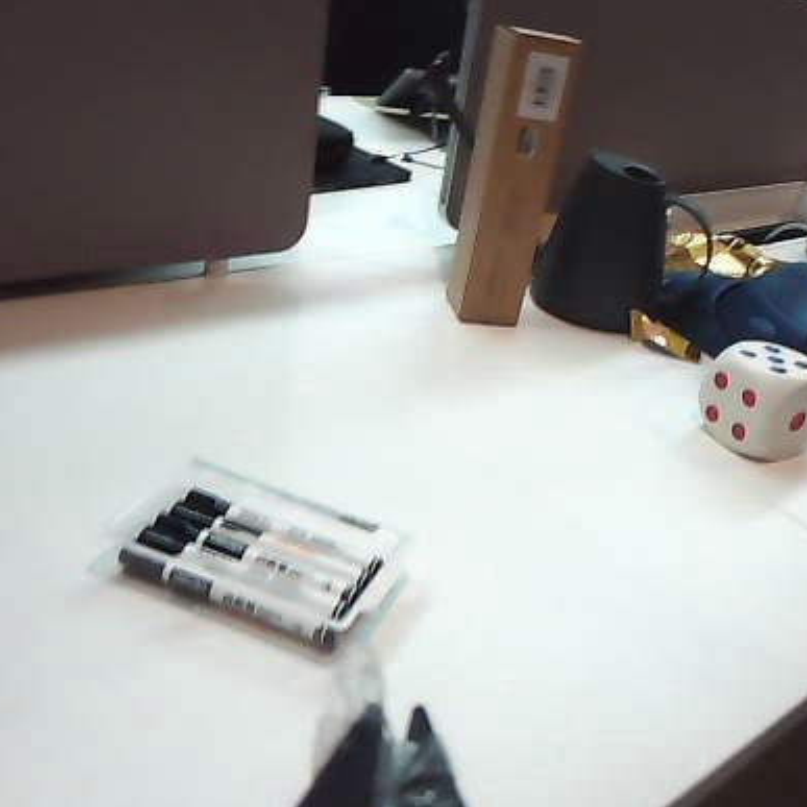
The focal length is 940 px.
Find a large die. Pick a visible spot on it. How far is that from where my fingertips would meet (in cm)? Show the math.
Where the fingertips would meet: at (390, 744), depth ≈ 9.5 cm
Large die: at (764, 393), depth ≈ 80.6 cm
Forward = object depth - fingertip depth = 80.6 - 9.5 = 71.1 cm
Right of the fingertips ≈ 24.8 cm
Down from the fingertips ≈ -1.4 cm
Straight-line distance = √(forward² + right² + down²) = √(71.1² + 24.8² + (-1.4)²) = 75.3 cm
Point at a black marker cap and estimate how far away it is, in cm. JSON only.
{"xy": [199, 499], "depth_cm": 62.0}
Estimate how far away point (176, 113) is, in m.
0.85
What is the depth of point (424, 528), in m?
0.66
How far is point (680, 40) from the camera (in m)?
1.25
